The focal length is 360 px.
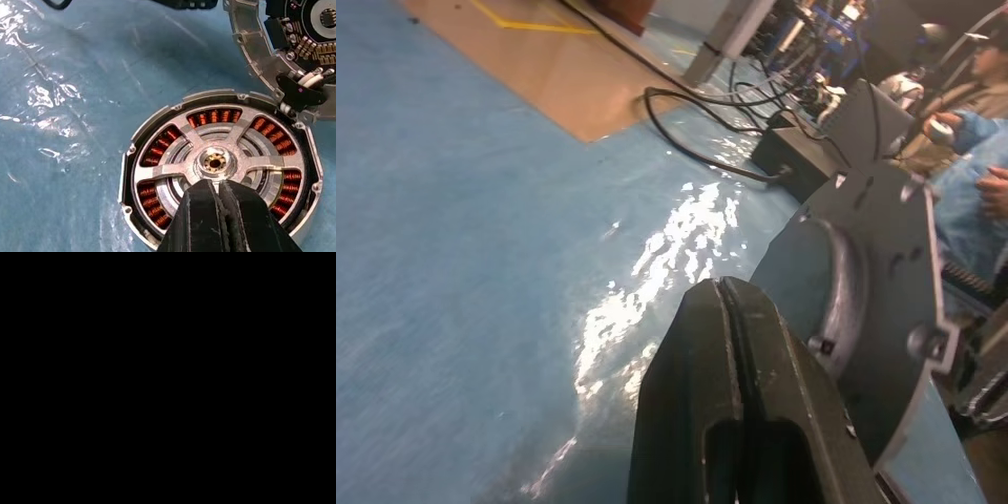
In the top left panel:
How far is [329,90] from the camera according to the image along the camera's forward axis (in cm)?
15.0

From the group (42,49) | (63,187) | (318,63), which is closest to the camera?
(318,63)

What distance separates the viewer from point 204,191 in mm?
85

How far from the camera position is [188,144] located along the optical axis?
0.177 m

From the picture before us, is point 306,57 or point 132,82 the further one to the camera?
point 132,82

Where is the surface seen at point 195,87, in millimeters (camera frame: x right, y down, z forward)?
(19, -25, 244)

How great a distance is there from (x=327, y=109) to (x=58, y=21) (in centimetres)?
26.5

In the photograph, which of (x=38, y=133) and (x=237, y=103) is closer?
(x=237, y=103)

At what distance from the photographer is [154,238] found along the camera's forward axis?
0.155m

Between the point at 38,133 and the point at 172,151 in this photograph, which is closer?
the point at 172,151

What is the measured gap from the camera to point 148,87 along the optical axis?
25.5cm

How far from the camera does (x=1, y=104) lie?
0.283 meters

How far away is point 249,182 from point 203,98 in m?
0.055

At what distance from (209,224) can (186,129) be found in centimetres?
11.3

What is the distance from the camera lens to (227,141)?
17.1 centimetres

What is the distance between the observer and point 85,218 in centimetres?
20.0

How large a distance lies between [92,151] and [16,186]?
53mm

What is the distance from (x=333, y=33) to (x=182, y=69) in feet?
0.422

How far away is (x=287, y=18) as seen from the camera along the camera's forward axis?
154 millimetres

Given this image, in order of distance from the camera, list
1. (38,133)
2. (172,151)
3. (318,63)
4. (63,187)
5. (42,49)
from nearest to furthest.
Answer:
(318,63), (172,151), (63,187), (38,133), (42,49)

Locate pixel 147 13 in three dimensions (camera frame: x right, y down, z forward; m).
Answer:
(-0.017, -0.094, 0.311)

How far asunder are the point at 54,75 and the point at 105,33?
0.057 m

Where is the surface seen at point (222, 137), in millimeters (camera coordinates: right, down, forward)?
(27, 6, 174)
